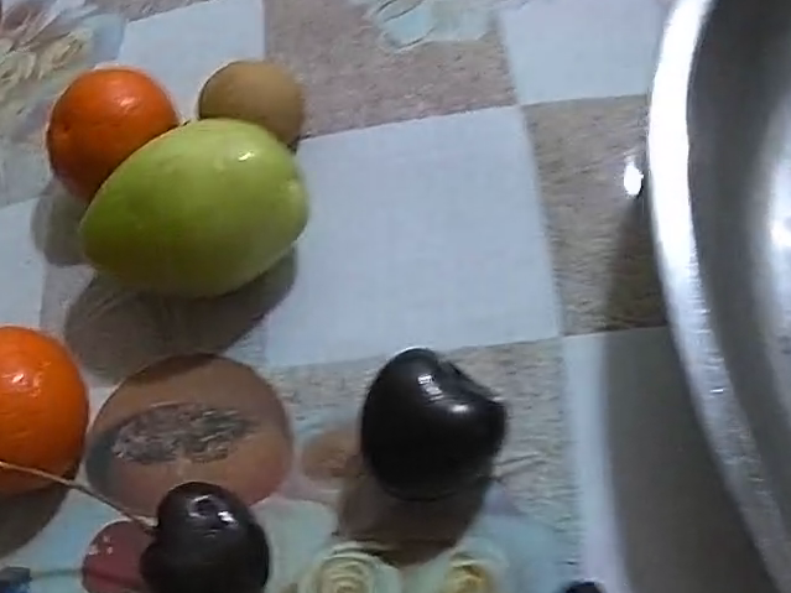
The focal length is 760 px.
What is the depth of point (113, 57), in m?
0.221
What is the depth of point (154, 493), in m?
0.177
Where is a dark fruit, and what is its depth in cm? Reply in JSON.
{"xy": [204, 547], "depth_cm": 14.9}
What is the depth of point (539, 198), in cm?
16.7
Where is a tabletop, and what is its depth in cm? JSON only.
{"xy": [412, 232], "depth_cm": 17.5}
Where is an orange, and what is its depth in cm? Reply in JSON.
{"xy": [6, 411], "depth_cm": 16.0}
